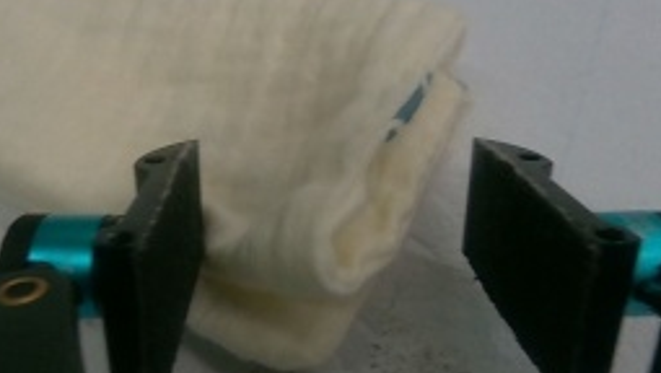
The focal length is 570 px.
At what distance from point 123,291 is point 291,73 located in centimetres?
5.5

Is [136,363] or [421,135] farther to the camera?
[421,135]

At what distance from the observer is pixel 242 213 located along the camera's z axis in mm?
91

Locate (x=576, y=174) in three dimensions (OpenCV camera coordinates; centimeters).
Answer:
(5.1, -0.3, 12.2)

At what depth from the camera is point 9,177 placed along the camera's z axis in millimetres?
112

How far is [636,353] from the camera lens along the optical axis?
10.3 cm

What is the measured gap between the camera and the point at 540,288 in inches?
3.06

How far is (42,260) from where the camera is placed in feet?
0.215

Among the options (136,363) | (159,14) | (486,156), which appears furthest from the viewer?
(159,14)

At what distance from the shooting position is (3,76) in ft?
0.381

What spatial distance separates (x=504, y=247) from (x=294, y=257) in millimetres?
31

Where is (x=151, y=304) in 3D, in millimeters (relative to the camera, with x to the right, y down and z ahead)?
(-21, 14, 66)

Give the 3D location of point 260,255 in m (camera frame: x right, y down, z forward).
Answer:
(-0.010, 0.010, 0.083)

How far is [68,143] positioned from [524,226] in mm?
78

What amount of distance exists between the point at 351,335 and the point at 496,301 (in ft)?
0.089

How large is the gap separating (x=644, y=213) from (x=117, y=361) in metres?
0.071

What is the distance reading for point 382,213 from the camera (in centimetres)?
8.8

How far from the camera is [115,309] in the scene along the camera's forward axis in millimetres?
64

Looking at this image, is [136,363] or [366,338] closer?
[136,363]

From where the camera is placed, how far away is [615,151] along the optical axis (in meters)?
0.125

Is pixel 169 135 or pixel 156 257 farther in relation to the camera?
pixel 169 135

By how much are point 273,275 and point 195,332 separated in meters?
0.023

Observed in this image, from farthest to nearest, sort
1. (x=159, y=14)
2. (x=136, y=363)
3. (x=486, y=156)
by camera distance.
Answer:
1. (x=159, y=14)
2. (x=486, y=156)
3. (x=136, y=363)
